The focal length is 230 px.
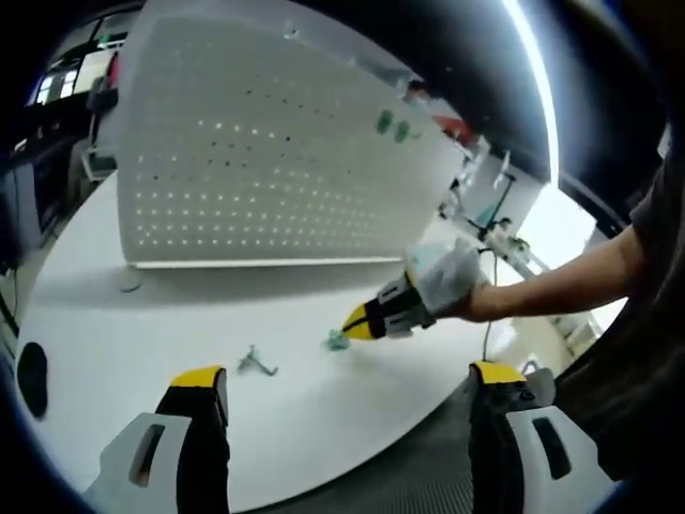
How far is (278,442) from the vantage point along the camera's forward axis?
0.17m

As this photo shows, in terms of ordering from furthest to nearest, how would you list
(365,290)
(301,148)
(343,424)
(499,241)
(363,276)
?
(499,241), (363,276), (365,290), (301,148), (343,424)

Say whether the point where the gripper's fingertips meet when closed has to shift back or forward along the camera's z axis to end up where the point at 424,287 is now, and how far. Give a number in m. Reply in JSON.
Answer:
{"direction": "forward", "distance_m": 0.091}

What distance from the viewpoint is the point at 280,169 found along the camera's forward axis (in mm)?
312

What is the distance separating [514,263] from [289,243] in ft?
11.53

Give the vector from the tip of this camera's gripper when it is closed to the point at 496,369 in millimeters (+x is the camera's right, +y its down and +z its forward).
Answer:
(77, 3, -39)

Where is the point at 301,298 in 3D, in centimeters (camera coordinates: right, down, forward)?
(-7.6, 6.1, 38.1)

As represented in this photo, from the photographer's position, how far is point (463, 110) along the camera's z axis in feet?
10.25

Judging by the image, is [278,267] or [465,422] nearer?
[465,422]

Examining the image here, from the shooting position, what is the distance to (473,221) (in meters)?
1.97

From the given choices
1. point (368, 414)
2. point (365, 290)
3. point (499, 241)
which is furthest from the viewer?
point (499, 241)

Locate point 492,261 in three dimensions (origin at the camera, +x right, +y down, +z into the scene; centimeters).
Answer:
(101.4, -0.3, 133.7)

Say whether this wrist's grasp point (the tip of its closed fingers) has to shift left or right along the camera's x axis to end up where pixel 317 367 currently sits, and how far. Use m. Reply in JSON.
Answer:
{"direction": "left", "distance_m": 0.035}

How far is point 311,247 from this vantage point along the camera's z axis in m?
0.45

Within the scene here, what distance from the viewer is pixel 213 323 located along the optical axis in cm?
26.3

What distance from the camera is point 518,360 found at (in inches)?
18.44

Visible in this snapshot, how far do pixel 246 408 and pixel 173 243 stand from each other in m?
0.26

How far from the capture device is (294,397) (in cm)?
23.1

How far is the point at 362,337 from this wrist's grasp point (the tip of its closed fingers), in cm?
17.1

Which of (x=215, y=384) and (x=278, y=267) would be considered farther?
(x=278, y=267)

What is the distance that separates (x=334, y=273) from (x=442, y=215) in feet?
5.46

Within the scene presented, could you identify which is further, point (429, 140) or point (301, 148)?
point (429, 140)

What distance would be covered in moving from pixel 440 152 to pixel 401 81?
2.60 meters

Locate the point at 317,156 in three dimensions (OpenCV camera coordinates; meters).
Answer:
(-0.045, -0.166, 0.330)

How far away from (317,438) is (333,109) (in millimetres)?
434

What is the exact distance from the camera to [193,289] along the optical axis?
11.40 inches

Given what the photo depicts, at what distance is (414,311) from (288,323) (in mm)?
182
